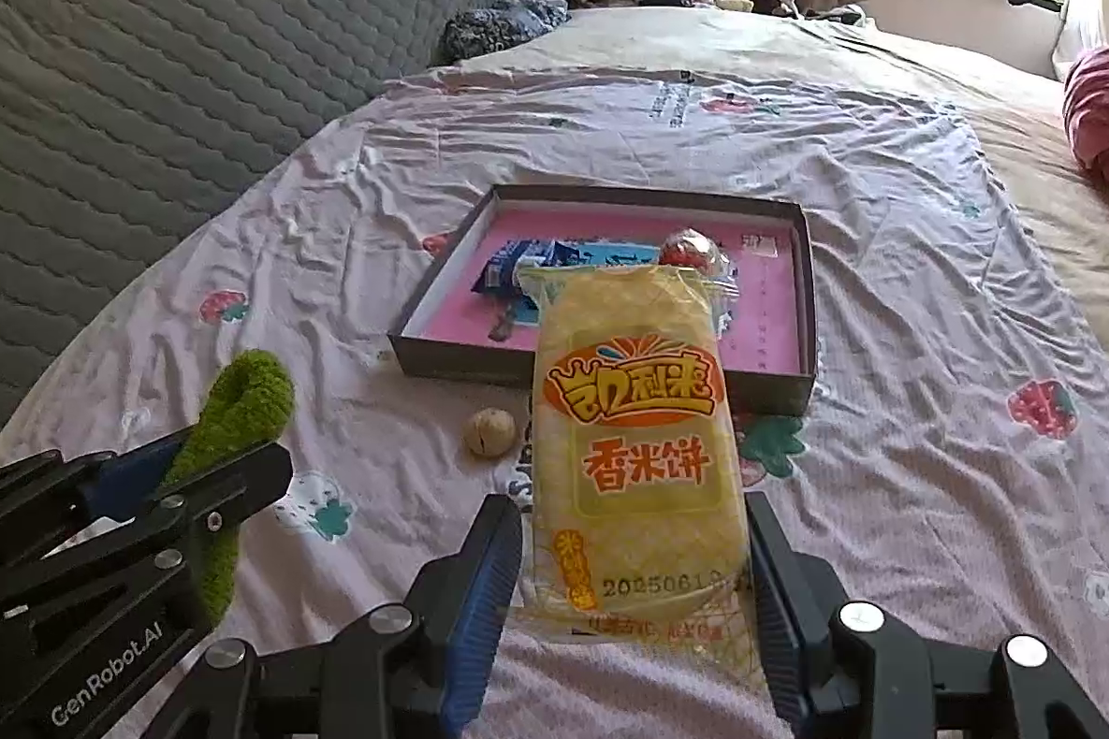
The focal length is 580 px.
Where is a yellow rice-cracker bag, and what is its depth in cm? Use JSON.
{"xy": [634, 437], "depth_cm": 10.8}
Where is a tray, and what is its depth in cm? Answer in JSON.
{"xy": [784, 399], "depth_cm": 36.5}
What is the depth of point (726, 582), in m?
0.09
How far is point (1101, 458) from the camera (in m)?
0.31
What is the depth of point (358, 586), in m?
0.28
